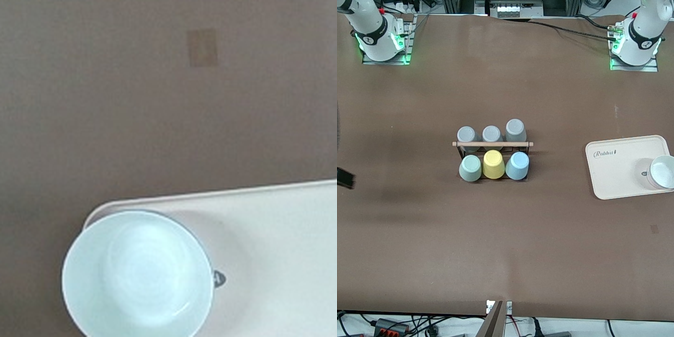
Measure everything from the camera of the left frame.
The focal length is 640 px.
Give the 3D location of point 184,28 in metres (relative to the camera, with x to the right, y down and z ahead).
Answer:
(0.015, -0.115, 0.548)

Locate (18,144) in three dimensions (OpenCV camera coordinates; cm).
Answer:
(-12.4, -1.8, 57.5)

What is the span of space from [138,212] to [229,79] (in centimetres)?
13.8

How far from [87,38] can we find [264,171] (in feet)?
0.600

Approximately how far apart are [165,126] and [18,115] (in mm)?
124

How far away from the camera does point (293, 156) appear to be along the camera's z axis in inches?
21.36

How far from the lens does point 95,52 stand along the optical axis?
1.838 feet

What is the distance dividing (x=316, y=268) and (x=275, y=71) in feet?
0.573

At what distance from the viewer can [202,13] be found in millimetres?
545

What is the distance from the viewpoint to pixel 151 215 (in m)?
0.507

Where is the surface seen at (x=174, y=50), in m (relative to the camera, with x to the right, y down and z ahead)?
(0.007, -0.098, 0.551)

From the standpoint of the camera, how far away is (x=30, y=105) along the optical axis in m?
0.571

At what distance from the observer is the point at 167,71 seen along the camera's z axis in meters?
0.553

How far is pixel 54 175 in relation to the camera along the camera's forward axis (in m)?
0.573

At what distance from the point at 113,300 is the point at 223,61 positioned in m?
0.224

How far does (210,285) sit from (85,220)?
0.133 metres

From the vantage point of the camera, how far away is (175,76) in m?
0.552

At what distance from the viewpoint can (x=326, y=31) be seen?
532 mm
